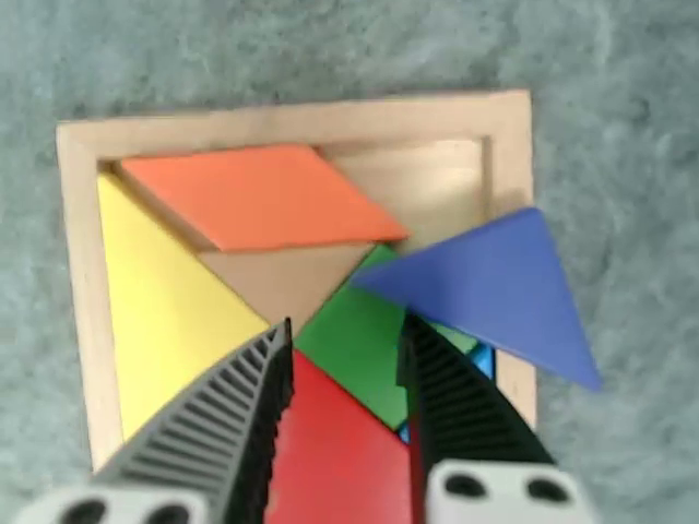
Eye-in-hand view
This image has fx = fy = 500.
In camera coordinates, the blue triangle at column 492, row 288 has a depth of 4.8 inches.
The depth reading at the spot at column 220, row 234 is 5.0 inches.
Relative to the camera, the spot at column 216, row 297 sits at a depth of 5.0 inches.
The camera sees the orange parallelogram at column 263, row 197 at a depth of 4.9 inches.
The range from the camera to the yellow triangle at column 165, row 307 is 5.1 inches.
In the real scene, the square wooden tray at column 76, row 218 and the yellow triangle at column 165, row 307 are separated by 1.3 inches, point to point.
